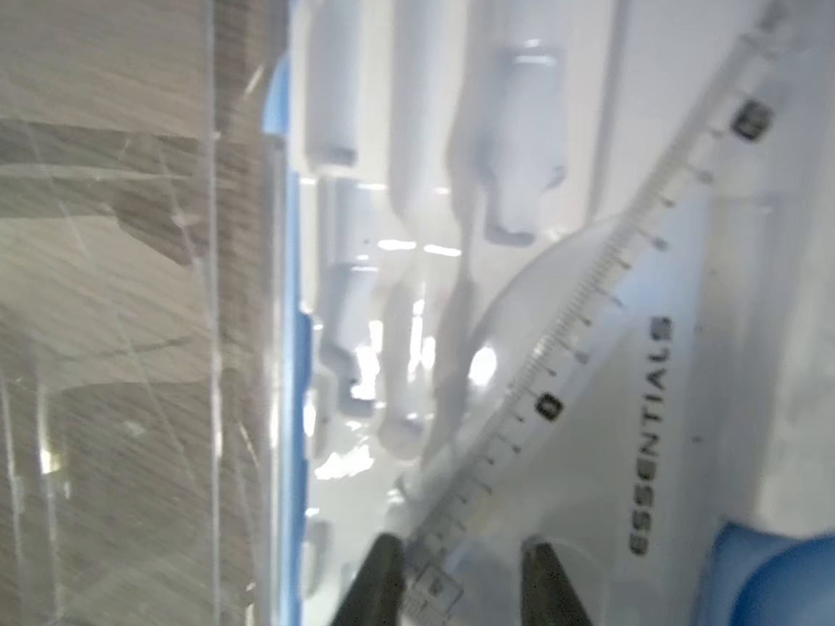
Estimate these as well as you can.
**Relative to my fingertips, how far to the side is the ruler at <728, 122>? Report lengths in centimetres.**
right: 3.4

**In the camera on the hand, the ruler at <728, 122> is how much up or down from the gripper center line? Report lengths in centimetres.**
up: 7.6

**What forward distance along the gripper's axis separates the fingertips from the ruler at <728, 122>? Report lengths in centimetres.**
0.6

